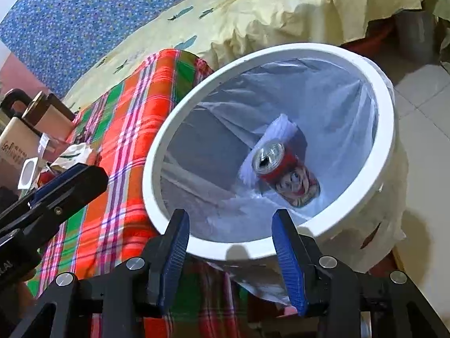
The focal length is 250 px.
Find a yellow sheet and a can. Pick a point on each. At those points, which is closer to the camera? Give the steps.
Yellow sheet: pixel (253, 9), depth ≈ 61.0 cm
Can: pixel (277, 165), depth ≈ 27.7 cm
Compare the depths: 27.7 < 61.0
Closer to the camera: can
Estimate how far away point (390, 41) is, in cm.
82.4
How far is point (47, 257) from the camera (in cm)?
26.3
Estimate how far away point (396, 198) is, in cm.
16.8
